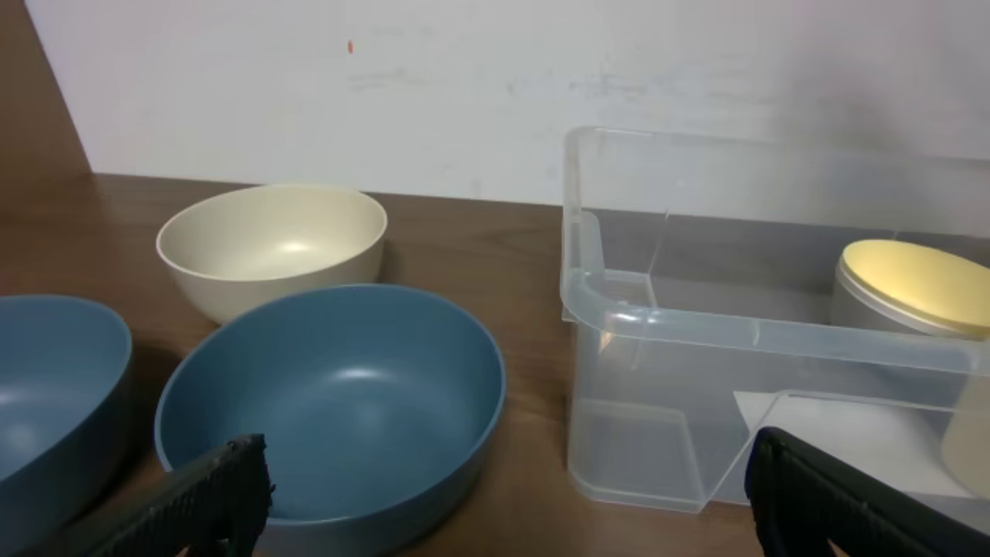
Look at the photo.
[request] Looking at the image, is the container located at column 679, row 334 situated on the gripper's left or right?
[reply] right
[request] How far ahead along the tool axis is the container located at column 679, row 334 from the TCP, in cm?
[reply] 9.6 cm
